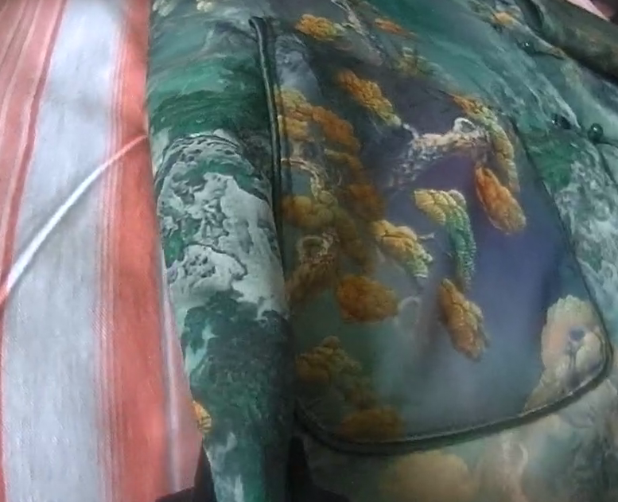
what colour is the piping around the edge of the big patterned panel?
The piping is dark, close to black.
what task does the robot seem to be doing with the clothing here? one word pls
Folding
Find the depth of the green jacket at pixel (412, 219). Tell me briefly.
Around 0.168m.
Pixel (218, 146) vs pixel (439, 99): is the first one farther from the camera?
no
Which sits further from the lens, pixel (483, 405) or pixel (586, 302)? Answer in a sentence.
I'd go with pixel (586, 302).
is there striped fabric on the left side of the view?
Yes, there's striped fabric along the left side.
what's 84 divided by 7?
It's 12
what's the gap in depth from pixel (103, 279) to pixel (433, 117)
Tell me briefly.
By about 0.063m.
